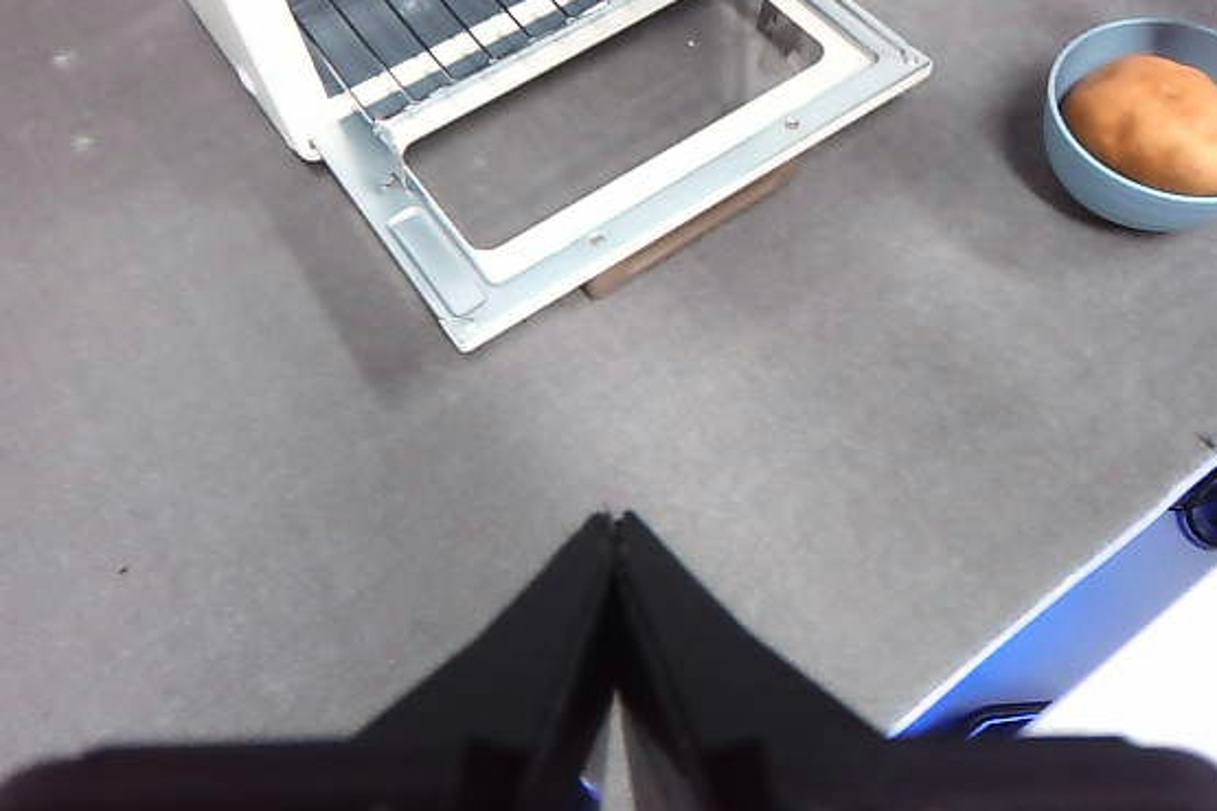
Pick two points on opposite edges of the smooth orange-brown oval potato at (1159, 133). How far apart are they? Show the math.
Physical size ≈ 6.4 cm
Edges: (1143, 183), (1183, 65)
Size in pixels = √((1183 − 1143)² + (183 − 65)²) = 125 px
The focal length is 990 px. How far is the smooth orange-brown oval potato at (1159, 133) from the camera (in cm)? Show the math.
Distance from the camera = focal length × physical size ÷ size in pixels = 990 × 6.4 ÷ 125 = 50.7 cm
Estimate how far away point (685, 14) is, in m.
0.611
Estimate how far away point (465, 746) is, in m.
0.058
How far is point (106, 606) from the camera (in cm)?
44.8
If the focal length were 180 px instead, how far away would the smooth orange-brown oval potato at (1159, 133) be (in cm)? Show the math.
Distance from the camera = focal length × physical size ÷ size in pixels = 180 × 6.4 ÷ 125 = 9.2 cm
